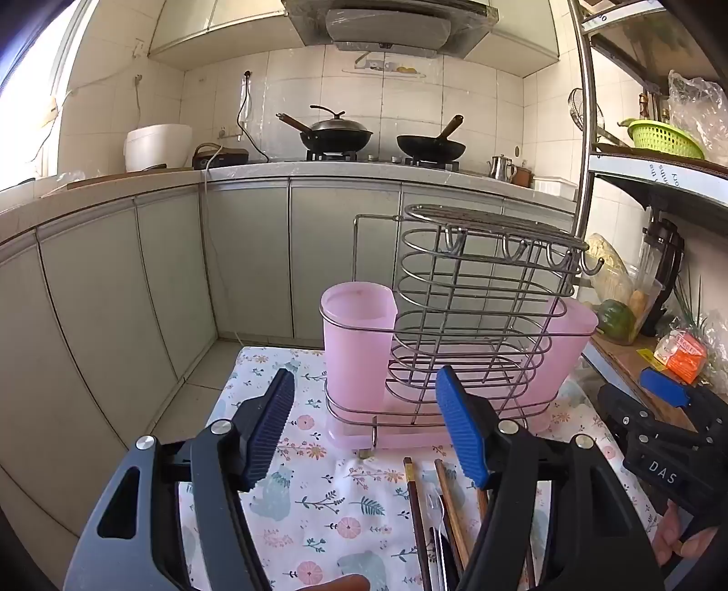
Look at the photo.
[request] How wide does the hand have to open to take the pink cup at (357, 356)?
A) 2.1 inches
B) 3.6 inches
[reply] A) 2.1 inches
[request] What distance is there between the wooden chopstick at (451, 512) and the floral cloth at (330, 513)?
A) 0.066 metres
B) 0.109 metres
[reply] B) 0.109 metres
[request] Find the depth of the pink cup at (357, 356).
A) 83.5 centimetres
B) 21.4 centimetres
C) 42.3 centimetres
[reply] B) 21.4 centimetres
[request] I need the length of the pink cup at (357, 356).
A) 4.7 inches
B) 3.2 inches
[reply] A) 4.7 inches
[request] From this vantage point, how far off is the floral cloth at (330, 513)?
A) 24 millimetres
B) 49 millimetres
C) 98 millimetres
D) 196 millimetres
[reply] D) 196 millimetres
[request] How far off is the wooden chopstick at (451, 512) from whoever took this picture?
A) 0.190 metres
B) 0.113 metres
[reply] A) 0.190 metres
